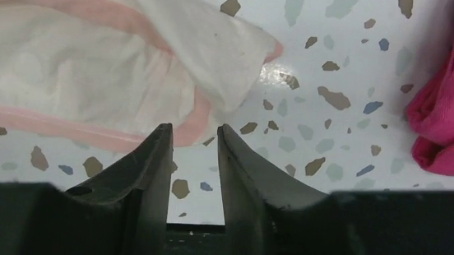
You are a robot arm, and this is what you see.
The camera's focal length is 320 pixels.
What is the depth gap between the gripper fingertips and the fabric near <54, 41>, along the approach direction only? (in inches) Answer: Measured along the approach axis, the fingertips are short of the fabric near <54, 41> by 3.2 in.
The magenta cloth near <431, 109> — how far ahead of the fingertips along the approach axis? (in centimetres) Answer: The forward distance from the fingertips along the gripper's axis to the magenta cloth near <431, 109> is 5.8 cm.
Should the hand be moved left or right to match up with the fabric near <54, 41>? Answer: In this image, the fabric near <54, 41> sits on the gripper's left.
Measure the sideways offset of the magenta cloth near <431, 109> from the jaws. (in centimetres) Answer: In the left-right direction, the magenta cloth near <431, 109> is displaced from the claw by 17.3 cm to the right.
